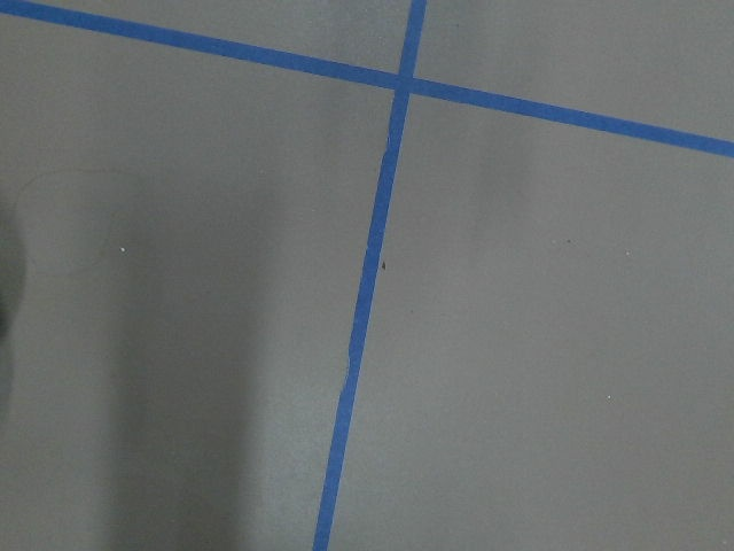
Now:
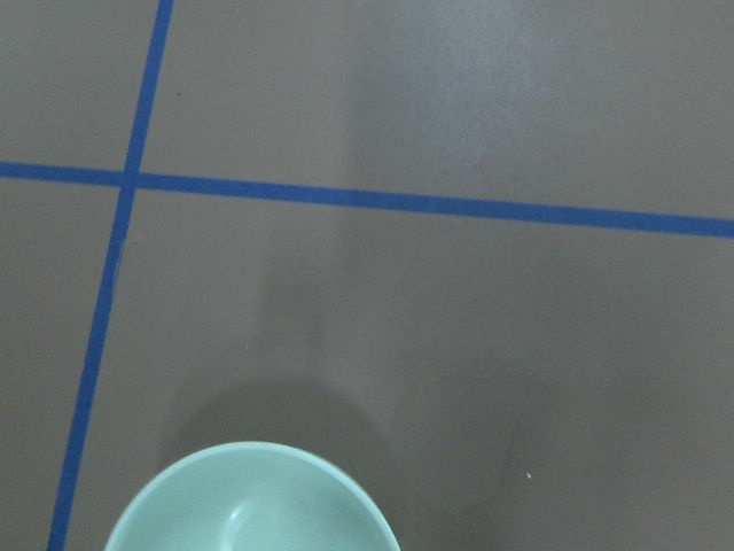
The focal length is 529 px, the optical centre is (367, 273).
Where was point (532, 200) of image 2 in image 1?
[145, 23]
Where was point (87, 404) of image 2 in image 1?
out of view
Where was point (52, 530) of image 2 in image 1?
out of view
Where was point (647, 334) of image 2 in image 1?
[227, 145]
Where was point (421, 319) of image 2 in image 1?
[43, 119]
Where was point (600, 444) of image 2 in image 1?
[182, 228]
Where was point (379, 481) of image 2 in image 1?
[2, 249]
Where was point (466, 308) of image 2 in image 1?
[82, 112]
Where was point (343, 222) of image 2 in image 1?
out of view
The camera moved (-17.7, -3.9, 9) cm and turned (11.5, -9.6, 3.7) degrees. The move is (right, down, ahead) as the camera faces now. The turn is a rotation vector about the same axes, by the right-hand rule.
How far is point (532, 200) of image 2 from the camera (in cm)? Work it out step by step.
Match in image 1: (145, 23)
Lens distortion: small
Without the rotation = (145, 23) rotated by (-11.5, 9.6, -3.7) degrees = (244, 163)
Disparity in x = 244 - 532 = -288 px
Pixels from centre = 244 - 367 = -123 px
Depth = (focal length * move right - pixels from centre * move ahead) / disparity = (529 * (-17.7) - (-123) * 9) / (-288) = (-9363.3 - (-1107)) / (-288) = -8256.3 / (-288) = 28.7 cm
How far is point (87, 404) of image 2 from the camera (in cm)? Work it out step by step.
Match in image 1: out of view, so can't triangulate
Estimated depth: about 29.6 cm
